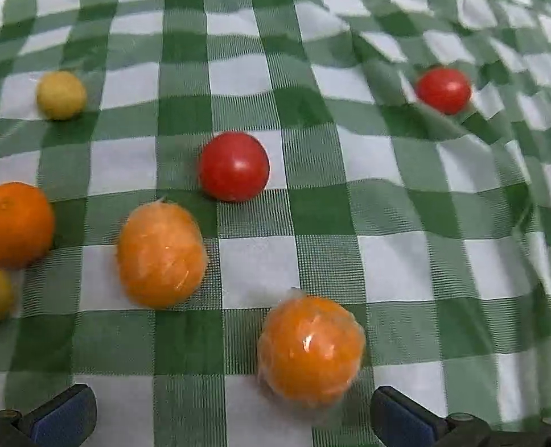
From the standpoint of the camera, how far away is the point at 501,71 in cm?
26.2

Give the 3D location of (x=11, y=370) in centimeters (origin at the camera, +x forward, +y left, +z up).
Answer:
(13.7, 10.4, -5.5)

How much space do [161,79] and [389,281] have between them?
6.19 inches

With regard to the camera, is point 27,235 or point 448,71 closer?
point 27,235

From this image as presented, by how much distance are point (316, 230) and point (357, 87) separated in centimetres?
9.9

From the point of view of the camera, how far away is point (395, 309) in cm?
17.2

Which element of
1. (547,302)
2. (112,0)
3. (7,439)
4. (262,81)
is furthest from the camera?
(112,0)

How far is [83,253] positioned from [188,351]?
6.2 cm

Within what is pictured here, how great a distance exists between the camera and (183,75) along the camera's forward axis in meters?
0.221

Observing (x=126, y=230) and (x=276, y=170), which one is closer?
(x=126, y=230)

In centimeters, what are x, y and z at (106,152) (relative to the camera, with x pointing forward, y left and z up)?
(19.2, 8.1, 3.6)

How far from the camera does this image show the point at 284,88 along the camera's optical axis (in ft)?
0.731

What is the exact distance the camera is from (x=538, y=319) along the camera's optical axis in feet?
0.561

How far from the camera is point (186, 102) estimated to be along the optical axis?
0.212 metres

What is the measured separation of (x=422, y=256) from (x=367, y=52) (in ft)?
0.447

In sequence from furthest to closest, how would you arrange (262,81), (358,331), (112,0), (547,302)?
(112,0)
(262,81)
(547,302)
(358,331)

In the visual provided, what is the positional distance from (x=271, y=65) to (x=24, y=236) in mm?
159

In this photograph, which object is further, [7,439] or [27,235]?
[27,235]

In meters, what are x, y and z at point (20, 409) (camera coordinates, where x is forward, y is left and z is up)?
(0.128, 0.097, -0.068)

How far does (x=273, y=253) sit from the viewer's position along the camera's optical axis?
0.177 meters

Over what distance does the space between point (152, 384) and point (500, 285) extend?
0.533ft

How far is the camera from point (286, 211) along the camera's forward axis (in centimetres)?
18.8

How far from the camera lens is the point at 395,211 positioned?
19.4 cm
